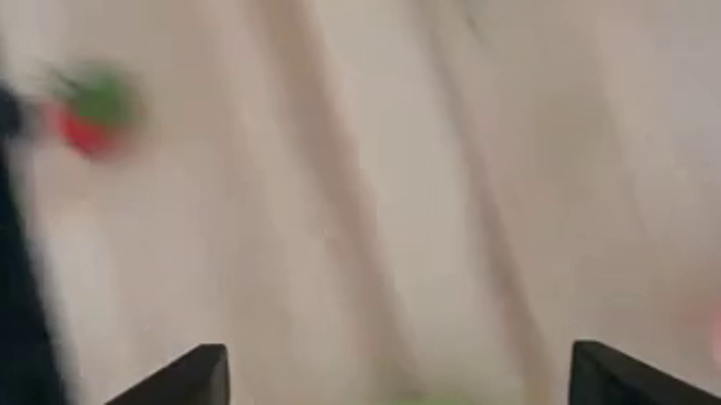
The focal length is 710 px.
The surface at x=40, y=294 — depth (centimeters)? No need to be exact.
35 centimeters.
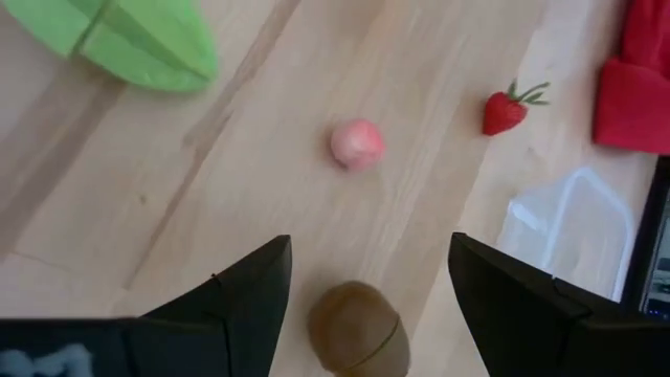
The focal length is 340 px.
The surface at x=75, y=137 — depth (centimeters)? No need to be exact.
15 centimeters.
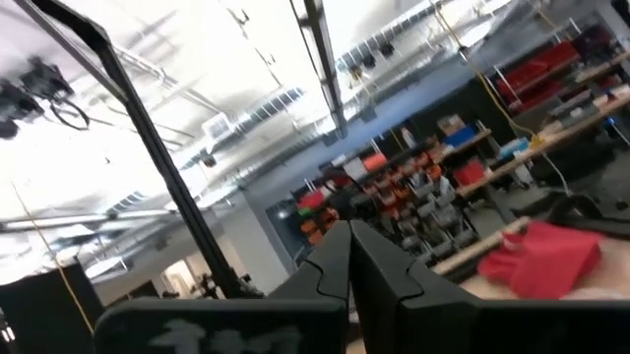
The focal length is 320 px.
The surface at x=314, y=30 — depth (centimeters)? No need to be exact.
315 centimeters.
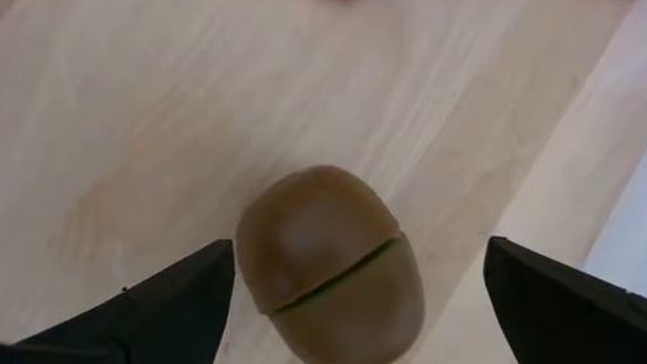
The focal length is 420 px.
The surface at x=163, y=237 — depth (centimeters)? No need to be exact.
14 centimeters.
